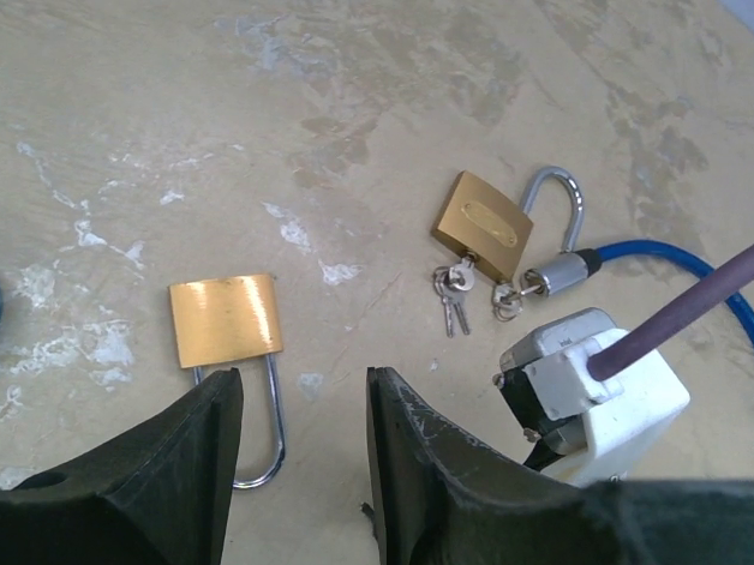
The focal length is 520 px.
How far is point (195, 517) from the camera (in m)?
0.097
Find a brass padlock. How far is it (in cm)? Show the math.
Pixel: (483, 224)
Endpoints: (446, 200), (522, 254)
Size in the image = sqrt((522 - 446)**2 + (254 - 200)**2) = 93 px
Physical size ~ 6.6 cm
Distance from the camera = focal length * physical size / size in the image = 520 * 6.6 / 93 = 36.9 cm
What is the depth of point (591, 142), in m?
0.416
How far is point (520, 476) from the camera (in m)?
0.074
